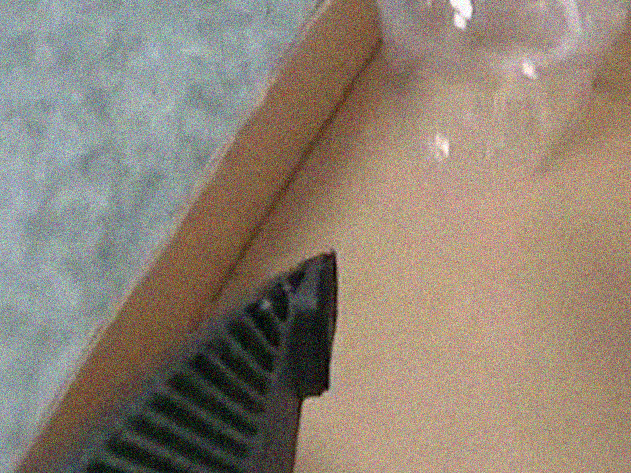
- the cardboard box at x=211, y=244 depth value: 258 mm
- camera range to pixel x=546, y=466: 267 mm
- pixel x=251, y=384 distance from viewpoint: 112 mm
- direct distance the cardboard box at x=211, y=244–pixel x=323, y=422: 66 mm
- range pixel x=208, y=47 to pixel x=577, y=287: 146 mm
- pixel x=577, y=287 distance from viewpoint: 274 mm
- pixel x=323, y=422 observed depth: 278 mm
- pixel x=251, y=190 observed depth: 262 mm
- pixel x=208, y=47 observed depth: 297 mm
